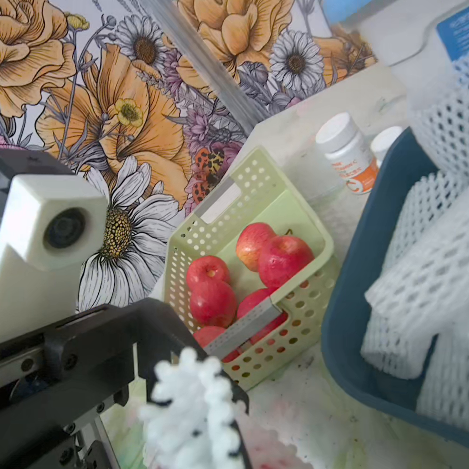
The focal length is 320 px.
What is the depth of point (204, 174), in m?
0.796
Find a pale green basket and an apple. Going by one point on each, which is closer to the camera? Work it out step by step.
Pale green basket: at (266, 200), depth ≈ 51.1 cm
Apple: at (257, 234), depth ≈ 38.4 cm
Depths: 38.4 < 51.1
Closer: apple
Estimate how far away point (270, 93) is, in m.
0.767
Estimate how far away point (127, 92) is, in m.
0.706
